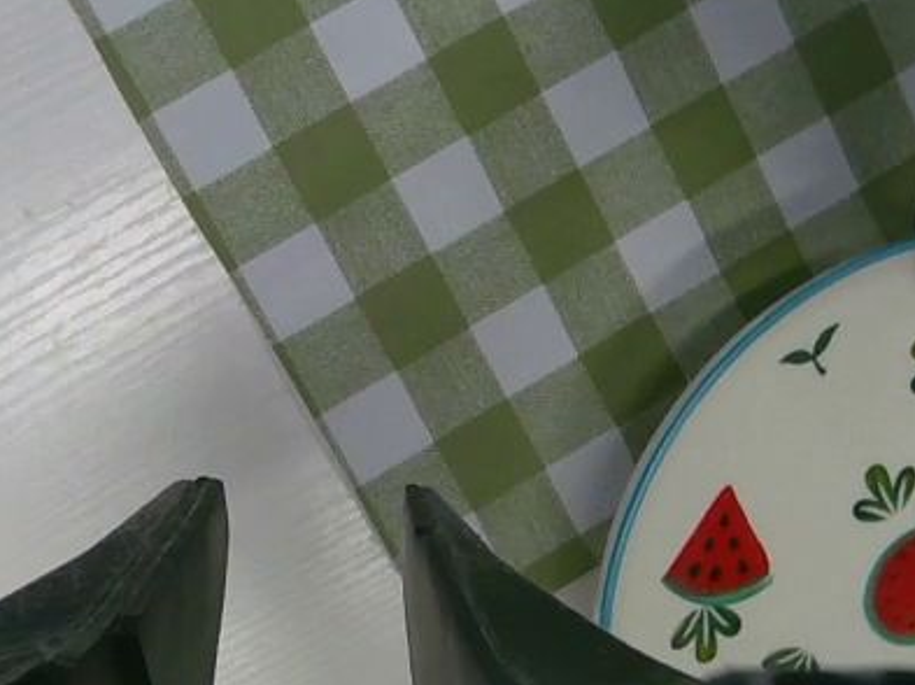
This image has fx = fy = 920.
How far is the fingertip position from the cloth at <445, 75>?
My estimate: 0.155m.
What's the approach distance from the fingertips to the plate at <848, 499>?
Roughly 0.063m.
how far is the plate at <848, 499> off the gripper centerline, left or right?
Approximately 0.152m to the right.
